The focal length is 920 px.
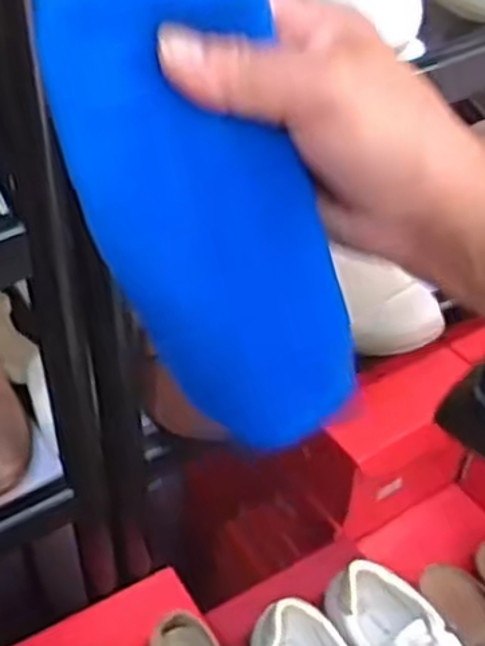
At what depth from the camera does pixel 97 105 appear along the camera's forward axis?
309mm

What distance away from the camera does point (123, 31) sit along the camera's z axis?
0.982ft

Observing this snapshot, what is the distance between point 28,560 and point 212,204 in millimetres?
1005

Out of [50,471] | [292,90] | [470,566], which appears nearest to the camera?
[292,90]

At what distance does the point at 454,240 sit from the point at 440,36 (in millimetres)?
513

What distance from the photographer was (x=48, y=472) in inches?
29.22

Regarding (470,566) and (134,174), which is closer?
(134,174)

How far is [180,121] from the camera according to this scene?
12.32 inches

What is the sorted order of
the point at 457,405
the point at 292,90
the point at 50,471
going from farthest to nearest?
the point at 50,471 → the point at 457,405 → the point at 292,90

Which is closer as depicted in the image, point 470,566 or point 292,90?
point 292,90

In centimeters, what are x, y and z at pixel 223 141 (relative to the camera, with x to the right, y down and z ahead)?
(-0.7, -6.2, 31.6)

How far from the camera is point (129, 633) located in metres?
0.843

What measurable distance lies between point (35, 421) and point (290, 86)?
0.540 metres

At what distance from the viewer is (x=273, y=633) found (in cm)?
78.0

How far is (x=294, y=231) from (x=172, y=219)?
1.72 inches

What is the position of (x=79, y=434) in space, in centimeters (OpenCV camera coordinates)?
(-12.8, 8.8, 71.0)

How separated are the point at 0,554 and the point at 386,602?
569mm

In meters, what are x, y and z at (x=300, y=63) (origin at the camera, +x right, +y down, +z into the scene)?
(0.018, -0.083, 0.302)

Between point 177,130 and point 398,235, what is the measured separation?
0.285 ft

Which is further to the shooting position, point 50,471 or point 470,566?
point 470,566

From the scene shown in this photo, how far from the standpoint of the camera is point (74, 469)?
731 millimetres

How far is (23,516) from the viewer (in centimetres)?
74.0

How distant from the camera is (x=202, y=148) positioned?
31.7 cm
